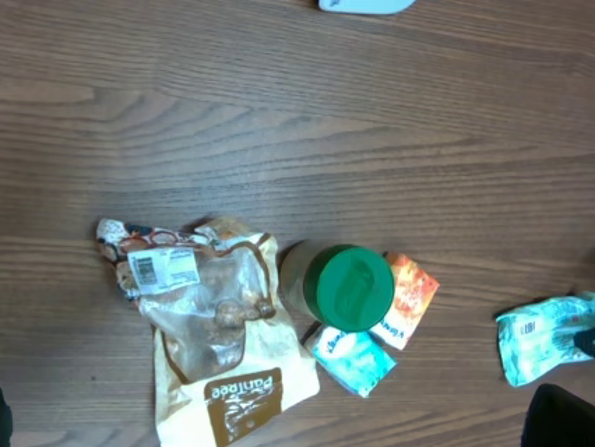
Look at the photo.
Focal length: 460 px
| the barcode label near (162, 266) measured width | 4.8 centimetres |
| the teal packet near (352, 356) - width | 4.9 centimetres |
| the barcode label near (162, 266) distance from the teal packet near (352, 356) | 19.1 centimetres |
